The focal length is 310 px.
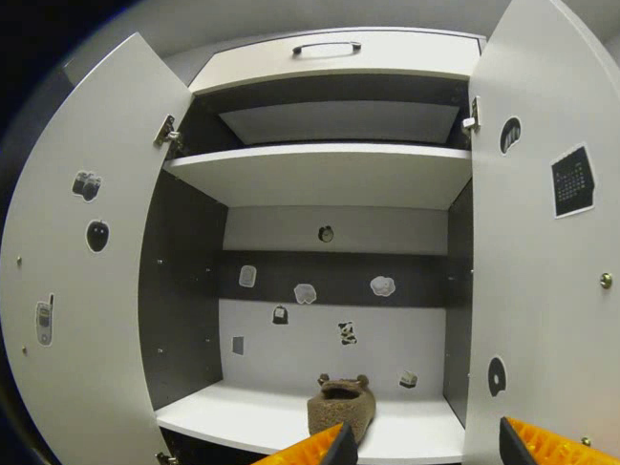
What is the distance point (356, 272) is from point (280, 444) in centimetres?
40.6

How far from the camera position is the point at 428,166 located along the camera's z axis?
42.4 centimetres

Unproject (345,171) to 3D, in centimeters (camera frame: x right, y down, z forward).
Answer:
(5.2, -11.2, 48.7)

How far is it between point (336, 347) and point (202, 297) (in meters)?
0.318

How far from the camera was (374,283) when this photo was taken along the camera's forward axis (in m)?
0.611

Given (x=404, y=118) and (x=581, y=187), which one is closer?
(x=581, y=187)

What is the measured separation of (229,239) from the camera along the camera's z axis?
2.388 ft

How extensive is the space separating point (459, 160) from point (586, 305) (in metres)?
0.330

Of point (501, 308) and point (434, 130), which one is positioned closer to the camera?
point (501, 308)

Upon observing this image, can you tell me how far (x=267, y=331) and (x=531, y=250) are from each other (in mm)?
590

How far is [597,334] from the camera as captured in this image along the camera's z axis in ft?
0.290

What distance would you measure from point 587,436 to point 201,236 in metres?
0.685

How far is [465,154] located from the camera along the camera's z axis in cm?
37.8

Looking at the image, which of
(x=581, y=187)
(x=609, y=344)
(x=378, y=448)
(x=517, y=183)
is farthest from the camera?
(x=378, y=448)

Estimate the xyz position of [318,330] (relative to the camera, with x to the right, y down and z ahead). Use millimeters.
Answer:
(10, 232, 619)

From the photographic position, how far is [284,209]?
2.324 ft

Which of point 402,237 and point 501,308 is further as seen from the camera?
point 402,237

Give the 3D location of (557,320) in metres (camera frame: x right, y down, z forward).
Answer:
(0.141, 0.056, 0.127)

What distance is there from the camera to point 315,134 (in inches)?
26.53

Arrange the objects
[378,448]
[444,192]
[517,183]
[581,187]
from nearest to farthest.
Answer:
[581,187] < [517,183] < [378,448] < [444,192]

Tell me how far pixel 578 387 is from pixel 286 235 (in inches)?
24.93

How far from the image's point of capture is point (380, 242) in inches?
24.77

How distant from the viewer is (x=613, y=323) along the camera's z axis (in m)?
0.078
